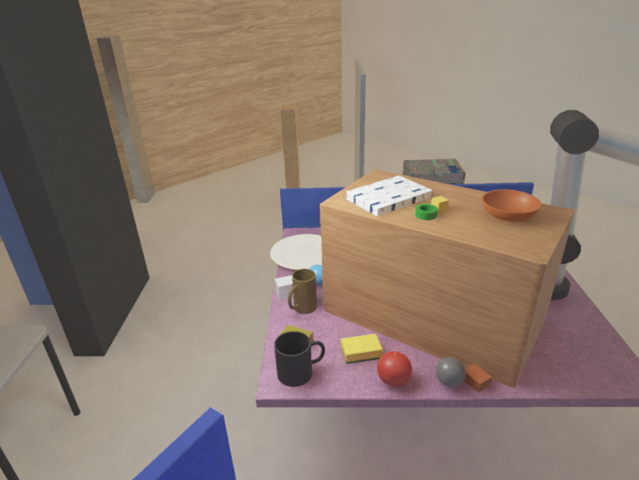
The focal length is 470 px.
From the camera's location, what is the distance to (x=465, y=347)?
1092mm

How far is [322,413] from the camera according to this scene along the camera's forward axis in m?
1.903

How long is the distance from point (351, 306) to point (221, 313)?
4.607ft

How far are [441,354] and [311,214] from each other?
2.697ft

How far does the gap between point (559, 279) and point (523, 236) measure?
0.431 metres

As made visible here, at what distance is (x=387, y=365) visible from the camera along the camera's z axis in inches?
41.08

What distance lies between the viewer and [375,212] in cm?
110.0

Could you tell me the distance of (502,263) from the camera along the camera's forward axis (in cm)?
94.9

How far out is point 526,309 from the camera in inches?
37.85

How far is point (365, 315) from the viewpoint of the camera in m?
1.236

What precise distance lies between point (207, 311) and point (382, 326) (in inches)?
59.76

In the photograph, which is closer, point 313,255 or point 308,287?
point 308,287

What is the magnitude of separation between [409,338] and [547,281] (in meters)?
0.351

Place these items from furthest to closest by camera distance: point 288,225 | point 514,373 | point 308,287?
point 288,225, point 308,287, point 514,373

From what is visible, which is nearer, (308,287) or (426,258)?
(426,258)

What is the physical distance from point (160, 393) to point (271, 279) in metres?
0.960

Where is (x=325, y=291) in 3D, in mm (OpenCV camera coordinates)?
(17, 141, 1287)

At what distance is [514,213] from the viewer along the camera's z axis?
3.325 ft

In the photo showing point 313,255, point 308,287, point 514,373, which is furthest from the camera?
point 313,255

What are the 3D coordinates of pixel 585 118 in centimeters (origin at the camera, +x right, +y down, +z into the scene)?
(61.8, -28.2, 111.0)

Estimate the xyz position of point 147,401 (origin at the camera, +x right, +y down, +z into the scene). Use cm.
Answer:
(-73.9, 69.5, 197.9)

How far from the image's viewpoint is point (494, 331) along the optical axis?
1.027 m

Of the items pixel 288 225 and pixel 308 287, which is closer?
pixel 308 287
